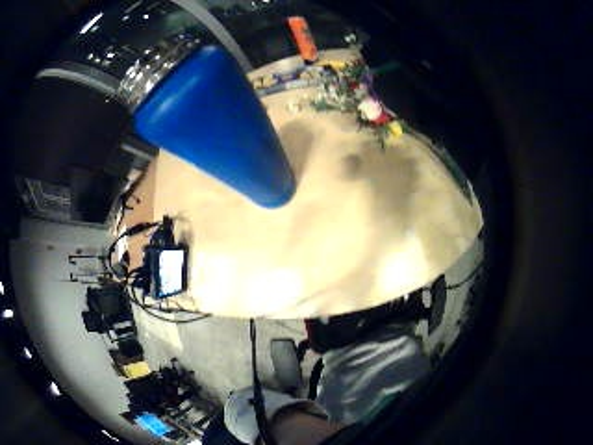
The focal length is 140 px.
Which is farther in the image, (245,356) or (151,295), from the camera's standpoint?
(245,356)

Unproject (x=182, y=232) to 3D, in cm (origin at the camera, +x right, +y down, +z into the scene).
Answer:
(-24.6, 2.1, 46.8)

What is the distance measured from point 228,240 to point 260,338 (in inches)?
46.62

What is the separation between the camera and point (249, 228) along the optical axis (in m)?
0.342

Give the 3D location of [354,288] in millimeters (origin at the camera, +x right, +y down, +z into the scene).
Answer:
(195, 120, 228)

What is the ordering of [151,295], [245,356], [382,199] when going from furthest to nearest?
[245,356] > [151,295] > [382,199]

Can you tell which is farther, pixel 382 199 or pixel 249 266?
pixel 249 266

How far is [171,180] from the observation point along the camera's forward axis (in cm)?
52.3

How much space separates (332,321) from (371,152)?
1.839ft

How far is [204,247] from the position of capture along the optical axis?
0.413 m

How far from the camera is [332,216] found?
0.254 metres

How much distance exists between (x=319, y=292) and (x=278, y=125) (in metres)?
0.393

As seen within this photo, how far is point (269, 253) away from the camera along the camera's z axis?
0.316 meters

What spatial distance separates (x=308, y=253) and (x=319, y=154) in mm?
204

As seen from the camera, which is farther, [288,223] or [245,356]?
[245,356]

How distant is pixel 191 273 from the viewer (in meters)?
0.440

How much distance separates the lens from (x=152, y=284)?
311 millimetres

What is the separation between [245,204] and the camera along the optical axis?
0.348 meters

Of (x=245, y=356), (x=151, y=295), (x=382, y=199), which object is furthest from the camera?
(x=245, y=356)

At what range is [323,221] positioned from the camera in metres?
0.263

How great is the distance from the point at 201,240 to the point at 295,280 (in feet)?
0.957

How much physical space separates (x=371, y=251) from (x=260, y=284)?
0.247 m

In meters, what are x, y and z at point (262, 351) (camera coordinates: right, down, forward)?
(0.076, 1.149, 1.052)
